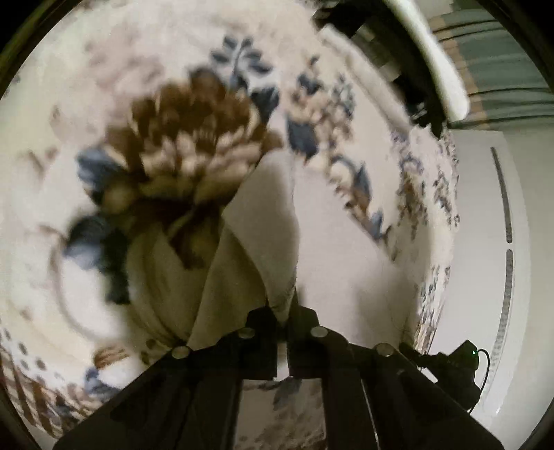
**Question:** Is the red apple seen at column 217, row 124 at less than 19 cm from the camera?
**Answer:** I don't see the red apple anywhere in the frame.

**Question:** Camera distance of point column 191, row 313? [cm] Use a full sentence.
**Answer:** Point column 191, row 313 is at a depth of 13.9 cm.

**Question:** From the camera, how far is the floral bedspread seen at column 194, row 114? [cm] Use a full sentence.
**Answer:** In this image, the depth of the floral bedspread seen at column 194, row 114 is roughly 13.9 cm.

